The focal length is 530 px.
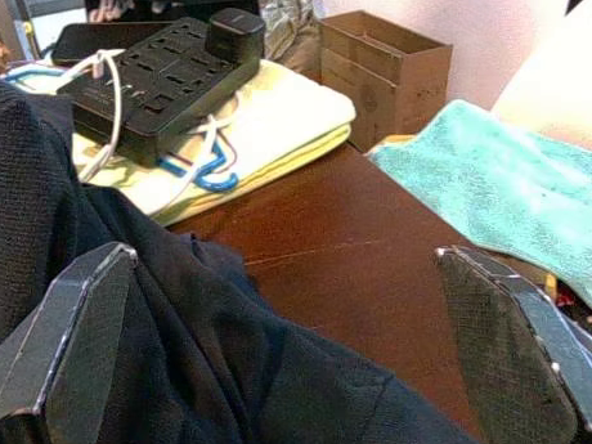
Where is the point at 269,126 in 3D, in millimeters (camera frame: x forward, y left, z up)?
(429, 22, 77)

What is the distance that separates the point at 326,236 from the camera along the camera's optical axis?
0.351 metres

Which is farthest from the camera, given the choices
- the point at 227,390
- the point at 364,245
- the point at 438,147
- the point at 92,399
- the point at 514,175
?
the point at 438,147

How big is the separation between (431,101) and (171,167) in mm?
1151

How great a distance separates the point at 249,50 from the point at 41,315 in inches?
15.93

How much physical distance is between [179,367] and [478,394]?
0.376 feet

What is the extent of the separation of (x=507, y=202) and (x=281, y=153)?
189 millimetres

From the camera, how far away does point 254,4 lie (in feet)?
2.589

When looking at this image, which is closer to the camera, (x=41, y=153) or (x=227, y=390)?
(x=41, y=153)

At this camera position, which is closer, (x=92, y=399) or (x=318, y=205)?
(x=92, y=399)

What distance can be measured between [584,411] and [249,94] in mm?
433

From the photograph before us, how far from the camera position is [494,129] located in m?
0.547

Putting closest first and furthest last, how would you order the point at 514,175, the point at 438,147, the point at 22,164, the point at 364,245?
the point at 22,164
the point at 364,245
the point at 514,175
the point at 438,147

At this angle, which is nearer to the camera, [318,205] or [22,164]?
[22,164]

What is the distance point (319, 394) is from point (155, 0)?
686 mm

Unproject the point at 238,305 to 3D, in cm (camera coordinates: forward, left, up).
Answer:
(21.4, 2.3, -3.4)

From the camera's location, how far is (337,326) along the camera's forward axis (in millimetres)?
291

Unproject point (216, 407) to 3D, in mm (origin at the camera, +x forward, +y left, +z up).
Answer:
(182, 27, -63)

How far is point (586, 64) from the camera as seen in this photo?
1.957 feet

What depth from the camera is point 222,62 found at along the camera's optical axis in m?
0.447

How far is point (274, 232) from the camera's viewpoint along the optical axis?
0.356 meters

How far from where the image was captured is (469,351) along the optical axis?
0.102 meters

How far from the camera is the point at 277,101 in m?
0.459
